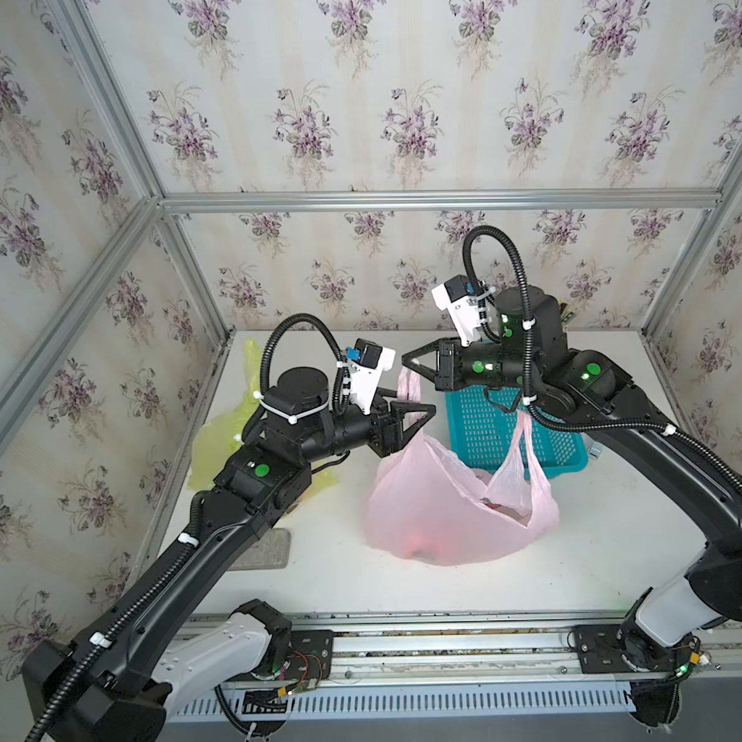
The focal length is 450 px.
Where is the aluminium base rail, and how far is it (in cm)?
(467, 650), 75.6 cm
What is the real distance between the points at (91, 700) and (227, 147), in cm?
89.4
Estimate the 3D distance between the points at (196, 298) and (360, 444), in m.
0.763
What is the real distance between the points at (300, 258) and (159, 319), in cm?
33.7
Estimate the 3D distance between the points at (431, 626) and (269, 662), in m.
0.275
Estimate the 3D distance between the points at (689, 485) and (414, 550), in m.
0.494
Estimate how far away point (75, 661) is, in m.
0.373
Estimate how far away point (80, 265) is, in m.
0.774
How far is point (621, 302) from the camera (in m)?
1.211
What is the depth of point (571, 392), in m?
0.476
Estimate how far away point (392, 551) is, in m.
0.798
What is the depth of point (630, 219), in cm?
103.3
